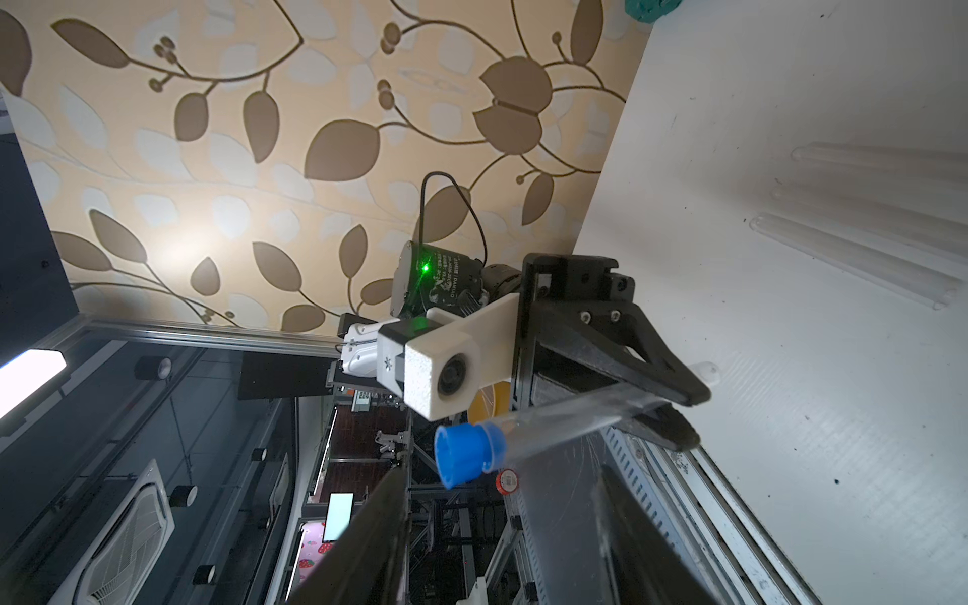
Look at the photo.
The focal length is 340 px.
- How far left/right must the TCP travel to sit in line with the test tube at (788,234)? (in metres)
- 0.268 metres right
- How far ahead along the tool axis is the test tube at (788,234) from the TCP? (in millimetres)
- approximately 241 millimetres
